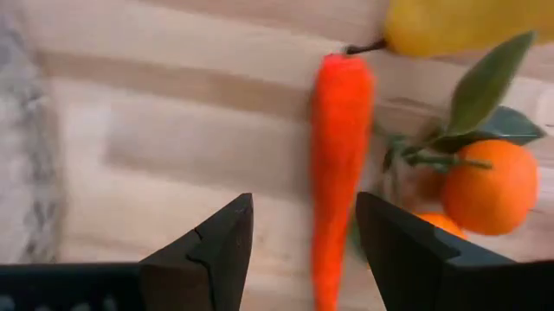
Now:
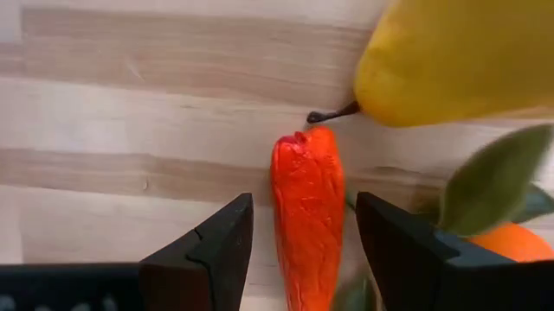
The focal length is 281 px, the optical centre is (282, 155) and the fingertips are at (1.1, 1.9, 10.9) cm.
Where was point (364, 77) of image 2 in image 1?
[394, 9]
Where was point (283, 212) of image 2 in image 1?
[321, 132]
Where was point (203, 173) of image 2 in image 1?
[259, 90]
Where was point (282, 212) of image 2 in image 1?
[321, 132]
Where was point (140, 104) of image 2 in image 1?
[212, 28]
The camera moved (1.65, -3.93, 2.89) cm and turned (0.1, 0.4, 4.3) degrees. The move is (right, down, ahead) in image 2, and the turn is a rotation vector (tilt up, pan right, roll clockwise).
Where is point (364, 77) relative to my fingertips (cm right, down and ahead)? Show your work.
In image 1: (394, 9)
Lens distortion: small
Corrected for the turn = (394, 9) rotated by (-0.1, -0.4, -4.3) degrees = (380, 2)
Parallax in y = 2 - 77 = -75 px
Pixels from centre = 2 - 155 = -153 px
Depth = (focal length * move down - pixels from centre * move ahead) / parallax = (281 * (-3.93) - (-153) * 2.89) / (-75) = (-1104.33 - (-442.17)) / (-75) = -662.16 / (-75) = 8.8 cm
Right of the camera = (x - centre x) * depth / focal length = (364 - 282) * 8.8 / 281 = 2.6 cm
Down from the camera = (y - centre y) * depth / focal length = (77 - 155) * 8.8 / 281 = -2.4 cm
From the fingertips = (right, down, depth) - fingertips = (2.6, -2.4, 8.8) - (1.1, 1.9, 10.9) = (1.5, -4.3, -2.1) cm
Is that point where the fingertips would close? no
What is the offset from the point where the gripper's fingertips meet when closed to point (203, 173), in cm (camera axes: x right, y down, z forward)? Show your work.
In image 1: (259, 90)
Lens distortion: small
Corrected for the turn = (259, 90) rotated by (-0.1, -0.4, -4.3) degrees = (252, 92)
Parallax in y = 92 - 173 = -81 px
Pixels from centre = 92 - 155 = -63 px
Depth = (focal length * move down - pixels from centre * move ahead) / parallax = (281 * (-3.93) - (-63) * 2.89) / (-81) = (-1104.33 - (-182.07)) / (-81) = -922.26 / (-81) = 11.4 cm
Right of the camera = (x - centre x) * depth / focal length = (203 - 282) * 11.4 / 281 = -3.2 cm
Down from the camera = (y - centre y) * depth / focal length = (173 - 155) * 11.4 / 281 = 0.7 cm
From the fingertips = (right, down, depth) - fingertips = (-3.2, 0.7, 11.4) - (1.1, 1.9, 10.9) = (-4.3, -1.2, 0.5) cm
Is that point where the fingertips would close? maybe
